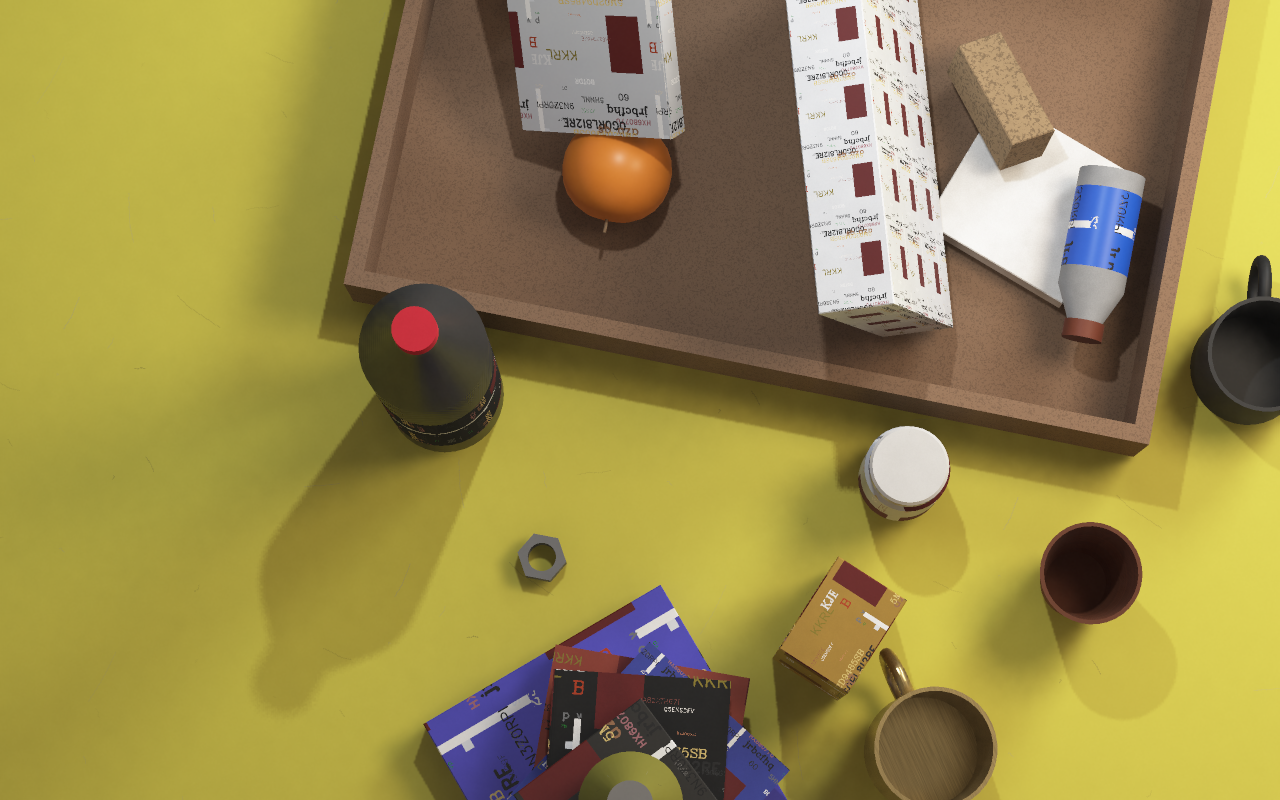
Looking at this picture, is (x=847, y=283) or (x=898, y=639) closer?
(x=847, y=283)

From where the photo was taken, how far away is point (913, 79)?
7.567 ft

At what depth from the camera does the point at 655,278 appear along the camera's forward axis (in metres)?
2.362

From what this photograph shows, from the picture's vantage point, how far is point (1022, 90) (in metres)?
2.316

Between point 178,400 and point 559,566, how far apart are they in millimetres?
316

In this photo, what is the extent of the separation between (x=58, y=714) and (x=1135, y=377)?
84.0 centimetres

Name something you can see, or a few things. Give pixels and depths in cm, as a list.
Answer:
- box (839, 629): 220.0 cm
- cup (1090, 573): 232.9 cm

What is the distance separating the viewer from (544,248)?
93.14 inches

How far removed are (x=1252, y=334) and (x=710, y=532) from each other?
0.435 metres

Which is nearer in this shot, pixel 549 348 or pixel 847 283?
pixel 847 283

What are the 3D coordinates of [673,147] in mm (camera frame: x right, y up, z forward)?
(26, 192, 2376)

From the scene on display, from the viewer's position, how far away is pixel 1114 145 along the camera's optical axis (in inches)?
93.49

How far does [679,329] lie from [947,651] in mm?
314

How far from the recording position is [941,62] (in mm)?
2384

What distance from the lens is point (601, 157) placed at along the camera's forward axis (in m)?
2.294

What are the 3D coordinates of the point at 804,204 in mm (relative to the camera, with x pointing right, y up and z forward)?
(125, 148, 2370)

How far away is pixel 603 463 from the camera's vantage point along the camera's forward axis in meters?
2.346
